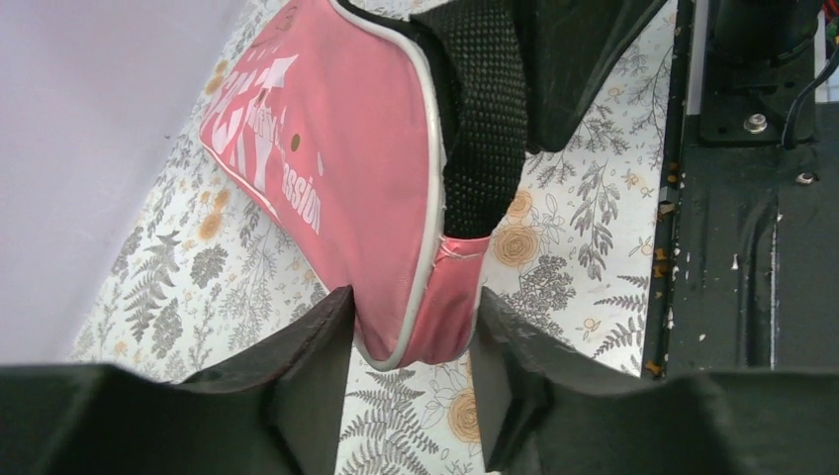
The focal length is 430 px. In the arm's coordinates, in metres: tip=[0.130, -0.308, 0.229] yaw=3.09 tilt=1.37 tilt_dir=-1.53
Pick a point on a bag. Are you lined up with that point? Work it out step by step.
Bag: pixel (365, 123)
Where the gripper would land if lowered vertically: (415, 295)
Gap right in the image ≈ 0.005 m, ignoring height (the point only appears left of the landing spot because of the viewpoint)
Gap up in the image ≈ 0.038 m
Image right, in the arm's axes = (cos(yaw), sin(yaw)) = (cos(3.09), sin(3.09)) = (-0.999, 0.052)
Image up, in the arm's axes = (-sin(yaw), cos(yaw)) = (-0.052, -0.999)
Move = gap right × image right + gap up × image up = 0.005 × (-0.999, 0.052) + 0.038 × (-0.052, -0.999) = (-0.007, -0.038) m
Target = tip + move = (0.130, -0.308) + (-0.007, -0.038) = (0.123, -0.346) m
Length of the move = √((-0.007)² + (-0.038)²) = 0.039 m
Lined up (within 0.02 m)? 0.039 ≥ 0.02, so no
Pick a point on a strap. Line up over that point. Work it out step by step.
Strap: pixel (470, 25)
Where the gripper would land if lowered vertically: (415, 295)
Gap right in the image ≈ 0.043 m
Gap up in the image ≈ 0.037 m
Image right, in the arm's axes = (cos(yaw), sin(yaw)) = (cos(3.09), sin(3.09)) = (-0.999, 0.052)
Image up, in the arm's axes = (-sin(yaw), cos(yaw)) = (-0.052, -0.999)
Move = gap right × image right + gap up × image up = 0.043 × (-0.999, 0.052) + 0.037 × (-0.052, -0.999) = (-0.045, -0.035) m
Target = tip + move = (0.130, -0.308) + (-0.045, -0.035) = (0.085, -0.343) m
Length of the move = √((-0.045)² + (-0.035)²) = 0.057 m
Lined up before the move (within 0.02 m)? 0.057 ≥ 0.02, so no
